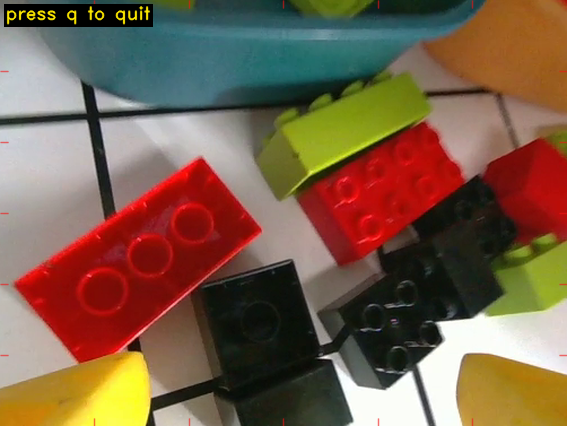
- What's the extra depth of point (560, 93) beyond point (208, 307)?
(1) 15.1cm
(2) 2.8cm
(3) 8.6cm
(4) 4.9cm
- (3)
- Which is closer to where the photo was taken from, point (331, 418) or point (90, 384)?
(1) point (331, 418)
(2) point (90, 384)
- (2)
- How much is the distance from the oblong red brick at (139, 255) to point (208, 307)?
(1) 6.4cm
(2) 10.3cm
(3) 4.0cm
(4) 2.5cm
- (4)
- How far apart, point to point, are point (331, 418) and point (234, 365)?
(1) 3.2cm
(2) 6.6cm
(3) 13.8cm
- (1)
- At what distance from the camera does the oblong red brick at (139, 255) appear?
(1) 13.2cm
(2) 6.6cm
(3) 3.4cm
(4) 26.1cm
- (1)
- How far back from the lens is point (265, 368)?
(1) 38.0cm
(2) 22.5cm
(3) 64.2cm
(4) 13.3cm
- (4)
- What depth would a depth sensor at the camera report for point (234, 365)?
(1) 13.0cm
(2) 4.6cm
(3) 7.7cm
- (1)
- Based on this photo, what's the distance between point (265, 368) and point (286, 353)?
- 0.8cm
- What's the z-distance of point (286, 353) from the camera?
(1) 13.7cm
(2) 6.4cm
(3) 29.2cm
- (1)
